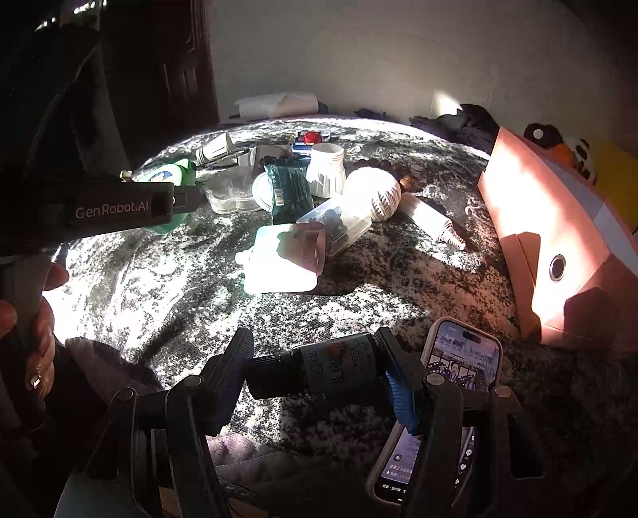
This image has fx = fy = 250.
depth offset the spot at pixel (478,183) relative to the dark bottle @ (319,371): 10 inches
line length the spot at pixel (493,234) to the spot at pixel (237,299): 13 inches
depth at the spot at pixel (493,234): 10 inches
